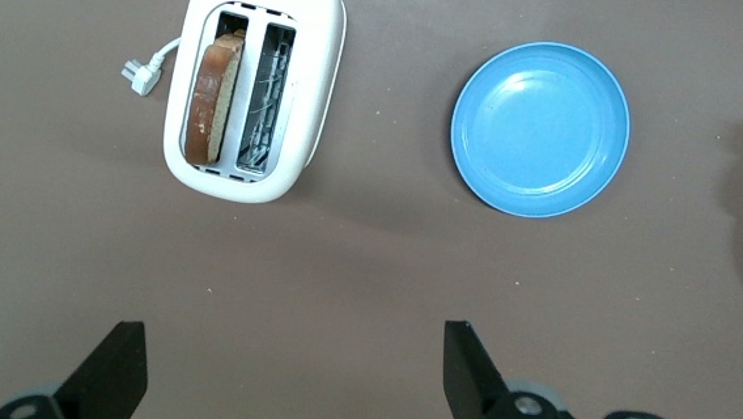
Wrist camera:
Question: For 'the gripper does not have the toaster on its ___ side' to be accurate in the camera view, which word goes in the blank, right or left?
Answer: right

Question: From the camera's perspective, if the gripper moves sideways to knock the toaster aside, is the gripper side farthest from the toaster its left or right?
Answer: right

